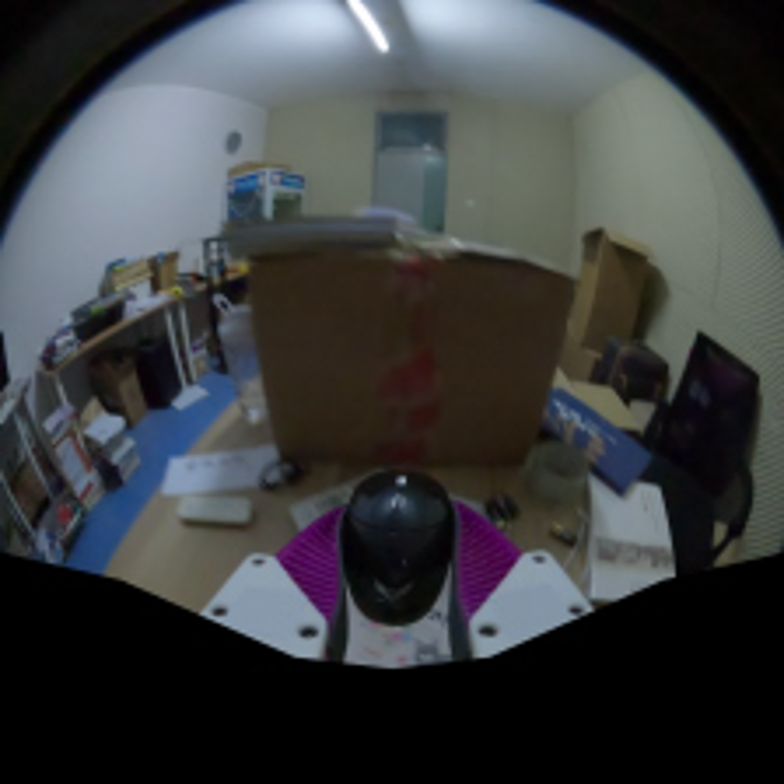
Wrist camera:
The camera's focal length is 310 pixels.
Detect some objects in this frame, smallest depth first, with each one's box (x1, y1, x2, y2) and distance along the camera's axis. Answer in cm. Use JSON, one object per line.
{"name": "large brown cardboard box", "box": [231, 220, 574, 466], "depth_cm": 36.8}
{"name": "white paper sheet", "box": [161, 444, 280, 497], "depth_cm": 43.7}
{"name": "clear plastic container", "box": [528, 441, 588, 504], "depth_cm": 44.5}
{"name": "clear plastic container", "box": [214, 294, 266, 424], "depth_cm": 46.5}
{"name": "large brown cardboard box", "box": [570, 228, 651, 354], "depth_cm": 154.2}

